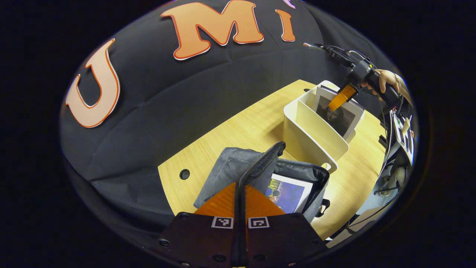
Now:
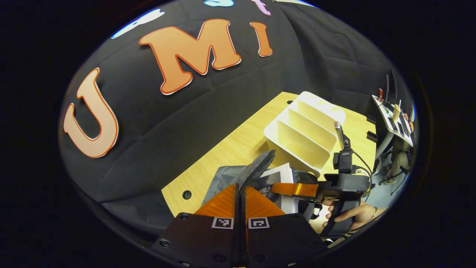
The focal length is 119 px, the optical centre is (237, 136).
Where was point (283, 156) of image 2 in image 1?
[300, 141]
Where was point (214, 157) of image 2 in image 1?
[220, 135]
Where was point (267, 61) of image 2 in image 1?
[289, 46]
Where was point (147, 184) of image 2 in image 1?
[143, 159]
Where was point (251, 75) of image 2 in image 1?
[271, 55]
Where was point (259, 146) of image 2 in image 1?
[271, 128]
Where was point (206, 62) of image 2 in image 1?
[227, 34]
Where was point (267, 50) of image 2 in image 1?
[290, 36]
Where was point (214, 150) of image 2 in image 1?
[221, 128]
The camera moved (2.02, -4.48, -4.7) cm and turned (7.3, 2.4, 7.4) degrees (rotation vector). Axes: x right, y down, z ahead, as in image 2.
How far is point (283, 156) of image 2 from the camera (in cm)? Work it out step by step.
Match in image 1: (300, 141)
Lens distortion: too large to triangulate
Depth ≈ 36.8 cm
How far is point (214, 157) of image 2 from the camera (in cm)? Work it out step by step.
Match in image 1: (220, 135)
Lens distortion: small
Corrected for the turn = (220, 135) rotated by (-7.3, -2.4, -7.4) degrees = (216, 153)
Shift in y = 153 − 157 = -4 px, too small to triangulate
Depth ≈ 59.4 cm
